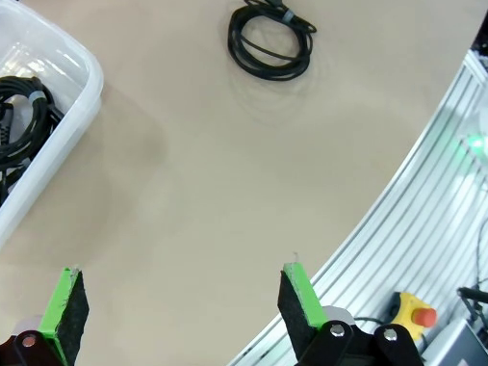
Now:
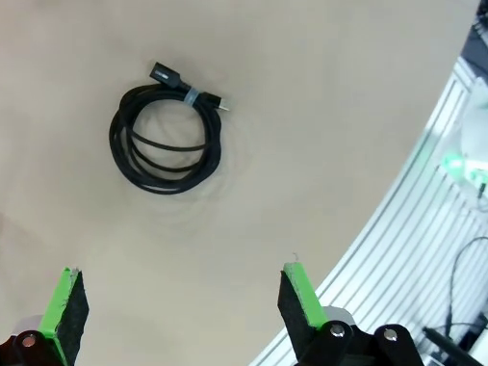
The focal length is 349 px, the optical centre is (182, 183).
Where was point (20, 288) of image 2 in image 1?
[110, 157]
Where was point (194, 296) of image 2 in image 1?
[281, 179]
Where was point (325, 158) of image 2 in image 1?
[383, 83]
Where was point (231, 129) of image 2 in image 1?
[316, 47]
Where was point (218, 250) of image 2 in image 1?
[303, 139]
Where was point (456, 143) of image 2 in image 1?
[476, 124]
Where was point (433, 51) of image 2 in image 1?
[455, 29]
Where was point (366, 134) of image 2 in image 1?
[411, 73]
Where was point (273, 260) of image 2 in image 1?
[347, 157]
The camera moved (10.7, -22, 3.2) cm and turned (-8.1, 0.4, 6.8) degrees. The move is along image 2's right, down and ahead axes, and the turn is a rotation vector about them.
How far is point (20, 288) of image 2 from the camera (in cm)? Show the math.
Same point in image 1: (110, 157)
Lens distortion: too large to triangulate
Estimated depth ≈ 40.6 cm
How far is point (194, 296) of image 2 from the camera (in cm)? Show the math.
Same point in image 1: (281, 179)
Lens distortion: small
With the camera's turn undone = (281, 179) rotated by (8.1, -0.4, -6.8) degrees = (276, 118)
Disparity in y = 118 - 296 = -178 px
Pixels from centre = 118 - 183 = -65 px
Depth = (focal length · move down - pixels from centre · move ahead) / disparity = (349 · (-22) - (-65) · 3.2) / (-178) = (-7678 - (-208)) / (-178) = -7470 / (-178) = 42.0 cm
